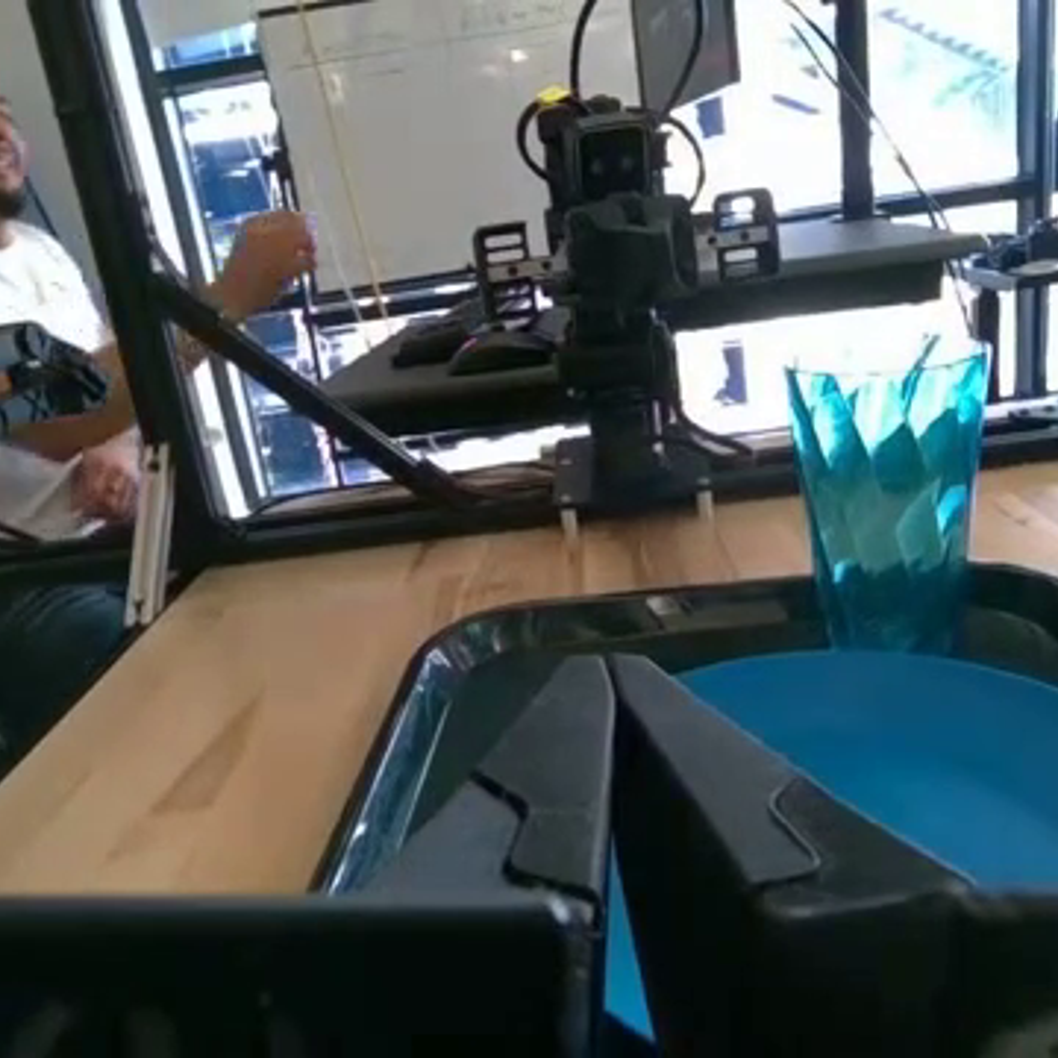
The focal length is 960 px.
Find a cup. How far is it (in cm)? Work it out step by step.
Position in the image: (889, 412)
Edges: (803, 493), (971, 493)
Apparent span = 971 - 803 = 168 px
True span ~ 7.7 cm
Distance = focal length * true span / apparent span = 960 * 7.7 / 168 = 44.0 cm
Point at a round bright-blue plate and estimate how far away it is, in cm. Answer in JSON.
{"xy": [985, 762], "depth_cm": 38.5}
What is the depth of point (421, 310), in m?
3.15
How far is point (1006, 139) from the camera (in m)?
3.35
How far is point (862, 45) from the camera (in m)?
1.38
